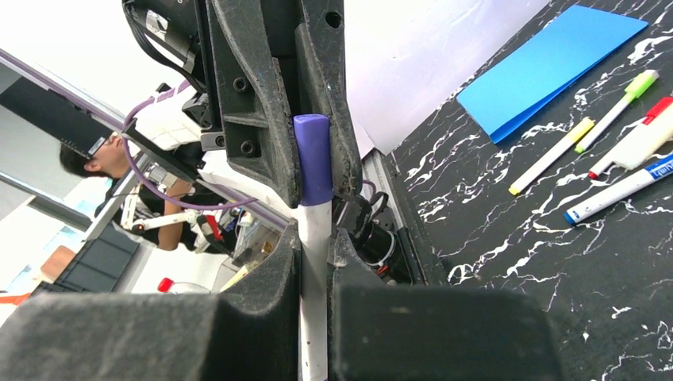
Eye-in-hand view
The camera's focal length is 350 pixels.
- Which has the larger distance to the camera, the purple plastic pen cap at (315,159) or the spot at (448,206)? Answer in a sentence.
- As for the purple plastic pen cap at (315,159) and the spot at (448,206), the farther away is the spot at (448,206).
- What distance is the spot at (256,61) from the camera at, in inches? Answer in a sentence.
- From the viewpoint of this photo, the spot at (256,61) is 5 in away.
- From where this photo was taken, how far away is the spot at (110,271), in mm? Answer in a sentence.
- The range from the camera to the spot at (110,271) is 2162 mm.
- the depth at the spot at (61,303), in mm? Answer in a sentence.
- The spot at (61,303) is at a depth of 32 mm.
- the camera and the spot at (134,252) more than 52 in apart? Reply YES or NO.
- YES
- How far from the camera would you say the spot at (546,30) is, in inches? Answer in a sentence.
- The camera sees the spot at (546,30) at a depth of 22 in.
